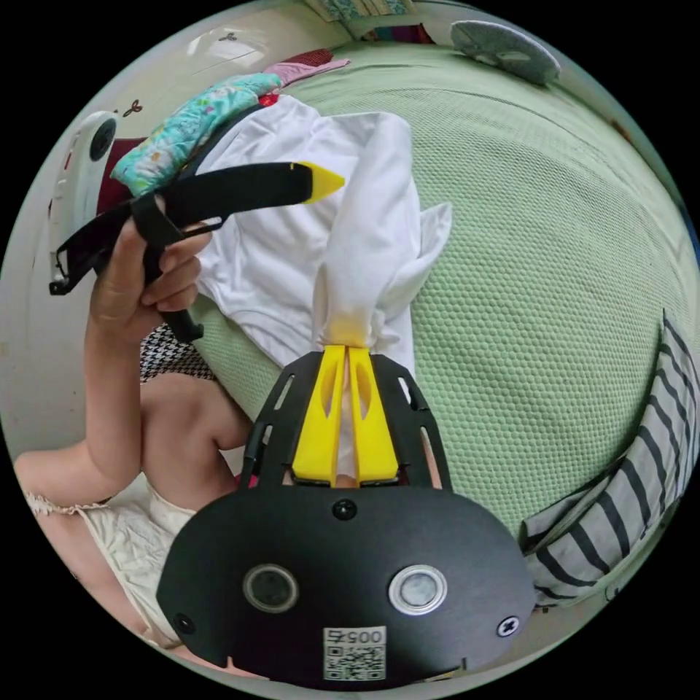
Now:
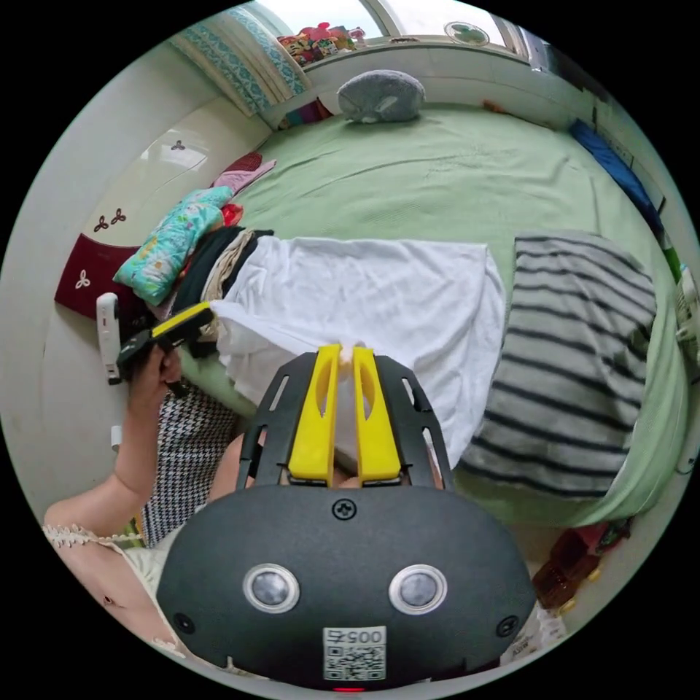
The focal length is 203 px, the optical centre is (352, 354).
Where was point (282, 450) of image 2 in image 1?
on the gripper
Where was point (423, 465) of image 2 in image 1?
on the gripper
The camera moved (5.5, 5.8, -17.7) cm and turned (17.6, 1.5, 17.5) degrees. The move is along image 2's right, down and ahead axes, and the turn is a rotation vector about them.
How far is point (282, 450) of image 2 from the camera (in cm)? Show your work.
Match in image 1: it moves with the camera, so can't triangulate
Estimated depth ≈ 6.4 cm
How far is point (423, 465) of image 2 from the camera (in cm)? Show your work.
Match in image 1: it moves with the camera, so can't triangulate
Estimated depth ≈ 6.0 cm
